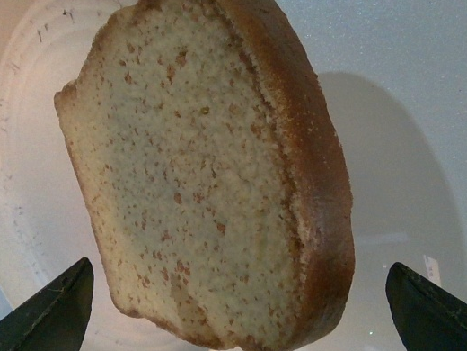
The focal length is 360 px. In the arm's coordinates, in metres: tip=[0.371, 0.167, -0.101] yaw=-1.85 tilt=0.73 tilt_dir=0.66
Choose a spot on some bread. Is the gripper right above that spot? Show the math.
Bread: pixel (211, 170)
Where the gripper would land: (238, 273)
Offset right in the picture ≈ -0.002 m
Offset up in the picture ≈ 0.029 m
Picture right, in the arm's axes = (cos(yaw), sin(yaw)) = (cos(-1.85), sin(-1.85)) = (-0.276, -0.961)
Picture up, in the arm's axes = (-sin(yaw), cos(yaw)) = (0.961, -0.276)
Move = offset right × picture right + offset up × picture up = -0.002 × (-0.276, -0.961) + 0.029 × (0.961, -0.276) = (0.028, -0.006) m
New position = tip + move = (0.371, 0.167) + (0.028, -0.006) = (0.399, 0.161) m
Length of the move = √(0.028² + (-0.006)²) = 0.029 m
Lined up (within 0.02 m)? 0.029 ≥ 0.02, so no
